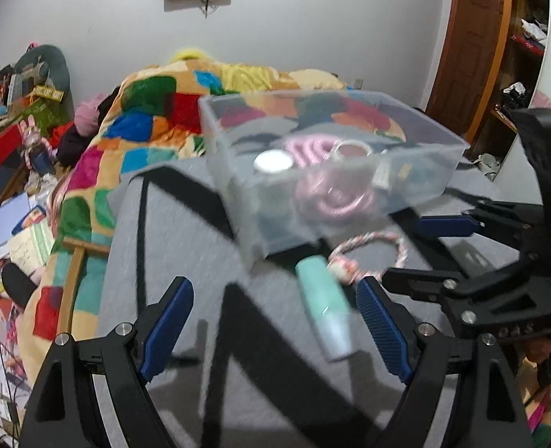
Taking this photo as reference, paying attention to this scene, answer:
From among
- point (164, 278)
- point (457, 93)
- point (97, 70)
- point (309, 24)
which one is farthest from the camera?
point (457, 93)

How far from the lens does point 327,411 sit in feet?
0.340

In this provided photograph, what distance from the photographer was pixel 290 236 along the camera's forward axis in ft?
0.568

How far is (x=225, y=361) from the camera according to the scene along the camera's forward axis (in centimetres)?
12.4

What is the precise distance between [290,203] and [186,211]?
10.9cm

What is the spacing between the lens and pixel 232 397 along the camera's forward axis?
0.358 ft

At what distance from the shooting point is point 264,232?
0.512 feet

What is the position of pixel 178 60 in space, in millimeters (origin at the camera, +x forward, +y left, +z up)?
(1211, 633, 1054)

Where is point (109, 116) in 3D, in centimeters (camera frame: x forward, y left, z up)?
(50.7, 46.1, 29.3)

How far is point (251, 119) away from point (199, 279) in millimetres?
180

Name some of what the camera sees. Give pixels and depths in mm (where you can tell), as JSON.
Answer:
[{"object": "clear plastic box", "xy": [236, 182]}, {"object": "white round lid", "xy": [273, 161], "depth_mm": 175}, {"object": "colourful patchwork blanket", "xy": [149, 119], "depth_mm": 510}, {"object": "mint green tube", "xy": [325, 308], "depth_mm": 138}, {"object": "pink coiled cable", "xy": [331, 197]}, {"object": "wooden door", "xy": [472, 40]}]

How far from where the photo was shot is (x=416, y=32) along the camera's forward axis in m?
1.350

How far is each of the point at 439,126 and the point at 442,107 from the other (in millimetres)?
2264

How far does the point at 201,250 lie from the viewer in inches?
7.09

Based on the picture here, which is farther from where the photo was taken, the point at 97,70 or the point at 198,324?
the point at 97,70

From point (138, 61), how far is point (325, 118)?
155.6 cm

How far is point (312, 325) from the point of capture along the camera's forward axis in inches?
5.64

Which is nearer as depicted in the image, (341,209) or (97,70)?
(341,209)
